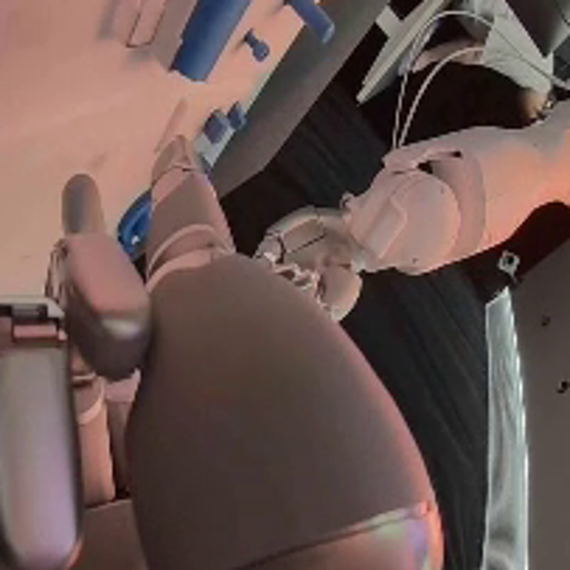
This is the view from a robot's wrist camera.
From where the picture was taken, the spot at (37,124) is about 15.4 cm away.
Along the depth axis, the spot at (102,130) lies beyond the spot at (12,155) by 5.7 cm.
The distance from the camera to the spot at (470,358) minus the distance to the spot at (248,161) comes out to 176.5 cm.
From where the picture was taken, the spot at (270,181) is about 148.4 cm away.
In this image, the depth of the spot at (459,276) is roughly 286.9 cm.
